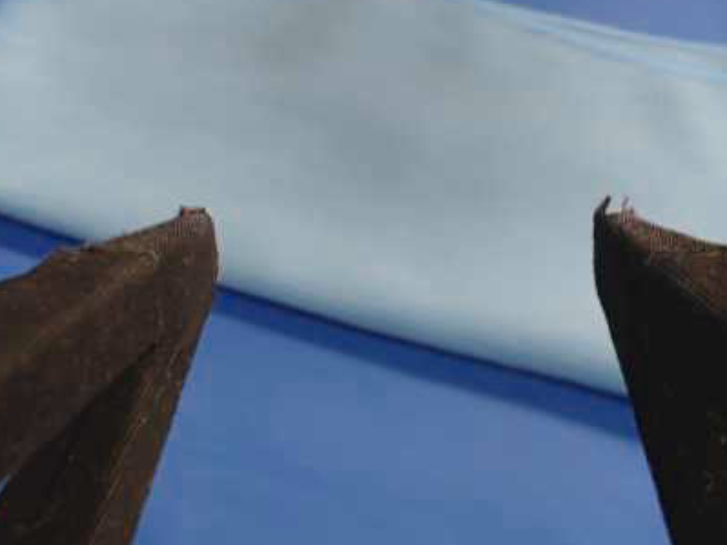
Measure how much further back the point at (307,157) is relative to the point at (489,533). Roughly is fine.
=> 6 cm
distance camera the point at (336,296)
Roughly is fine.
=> 35 cm
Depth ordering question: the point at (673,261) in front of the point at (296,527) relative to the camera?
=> yes
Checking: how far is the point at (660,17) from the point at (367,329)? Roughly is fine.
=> 18 cm
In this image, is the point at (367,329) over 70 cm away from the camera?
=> no
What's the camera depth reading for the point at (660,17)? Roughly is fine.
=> 43 cm
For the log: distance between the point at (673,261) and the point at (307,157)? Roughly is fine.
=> 26 cm
